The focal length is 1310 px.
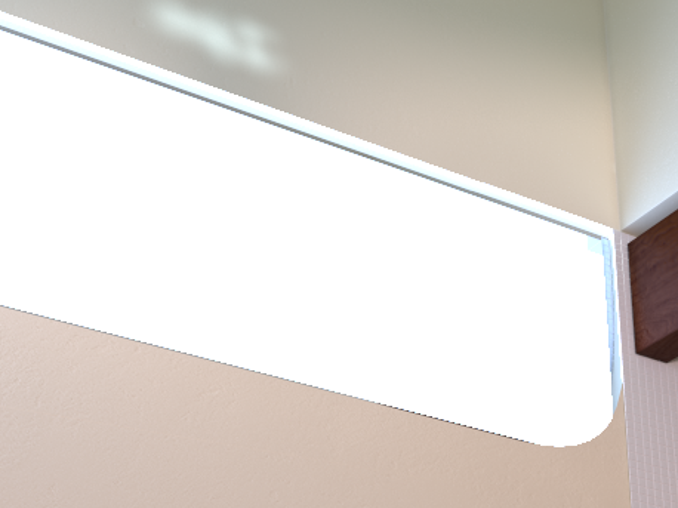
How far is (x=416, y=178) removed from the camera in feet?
9.17

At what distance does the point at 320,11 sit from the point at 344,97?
0.75ft

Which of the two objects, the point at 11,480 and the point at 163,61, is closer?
the point at 11,480

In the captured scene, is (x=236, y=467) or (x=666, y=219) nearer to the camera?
(x=236, y=467)

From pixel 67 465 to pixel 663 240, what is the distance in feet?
4.67

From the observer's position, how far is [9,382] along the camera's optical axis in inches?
81.5

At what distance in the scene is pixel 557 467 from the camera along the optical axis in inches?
99.1

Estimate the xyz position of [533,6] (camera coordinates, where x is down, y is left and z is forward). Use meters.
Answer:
(-0.60, -0.48, 3.28)

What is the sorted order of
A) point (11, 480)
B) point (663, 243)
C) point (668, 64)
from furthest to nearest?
point (668, 64) → point (663, 243) → point (11, 480)

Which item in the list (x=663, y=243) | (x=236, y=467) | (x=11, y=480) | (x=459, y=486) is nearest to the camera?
(x=11, y=480)

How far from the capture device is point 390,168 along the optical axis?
2.77 metres

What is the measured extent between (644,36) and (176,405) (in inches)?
63.5

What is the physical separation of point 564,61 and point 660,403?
92 cm

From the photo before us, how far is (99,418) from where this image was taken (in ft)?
6.92

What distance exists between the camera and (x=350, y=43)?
9.45 feet

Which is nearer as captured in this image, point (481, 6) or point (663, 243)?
point (663, 243)

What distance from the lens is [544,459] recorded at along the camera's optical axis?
2510 millimetres

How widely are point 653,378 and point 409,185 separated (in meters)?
0.66

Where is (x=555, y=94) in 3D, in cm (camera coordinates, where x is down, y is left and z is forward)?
(-37, -51, 313)

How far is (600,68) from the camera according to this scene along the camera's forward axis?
129 inches

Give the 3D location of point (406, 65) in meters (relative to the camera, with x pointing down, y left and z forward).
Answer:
(-0.41, -0.15, 2.93)

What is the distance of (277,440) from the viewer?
2246mm

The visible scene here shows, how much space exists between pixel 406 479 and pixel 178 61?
3.04 ft
